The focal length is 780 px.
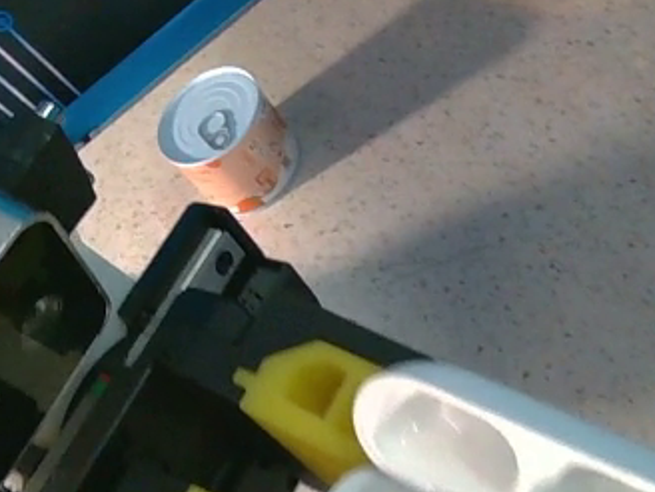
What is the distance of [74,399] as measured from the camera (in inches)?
6.54

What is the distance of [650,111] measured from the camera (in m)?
0.44

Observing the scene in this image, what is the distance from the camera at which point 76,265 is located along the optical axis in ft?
0.41

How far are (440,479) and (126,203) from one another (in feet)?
1.61

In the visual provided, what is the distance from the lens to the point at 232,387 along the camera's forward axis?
0.497 feet

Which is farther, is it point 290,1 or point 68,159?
point 290,1

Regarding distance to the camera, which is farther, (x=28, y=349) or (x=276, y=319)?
(x=276, y=319)

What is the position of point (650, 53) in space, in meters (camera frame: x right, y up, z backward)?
(0.183, 0.109, -0.458)

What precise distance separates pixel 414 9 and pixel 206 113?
16.7cm

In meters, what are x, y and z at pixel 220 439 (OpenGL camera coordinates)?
(-0.024, -0.043, -0.173)

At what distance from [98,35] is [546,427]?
2.071ft

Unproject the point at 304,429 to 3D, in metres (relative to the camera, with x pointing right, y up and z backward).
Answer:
(-0.004, -0.034, -0.146)

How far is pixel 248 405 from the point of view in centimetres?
14.9

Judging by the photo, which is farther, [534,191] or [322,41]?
[322,41]

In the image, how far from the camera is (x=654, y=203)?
1.357 feet

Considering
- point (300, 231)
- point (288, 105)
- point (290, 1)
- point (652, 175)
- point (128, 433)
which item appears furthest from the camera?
point (290, 1)

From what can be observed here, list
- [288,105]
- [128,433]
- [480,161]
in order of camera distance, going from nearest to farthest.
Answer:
[128,433] → [480,161] → [288,105]

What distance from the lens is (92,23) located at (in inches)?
25.89

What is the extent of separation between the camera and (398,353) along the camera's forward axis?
15.0 centimetres

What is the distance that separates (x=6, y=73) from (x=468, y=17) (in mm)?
381

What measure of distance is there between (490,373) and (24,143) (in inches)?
12.59

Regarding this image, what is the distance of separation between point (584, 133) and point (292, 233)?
184mm

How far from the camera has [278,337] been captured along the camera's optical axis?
0.16 m
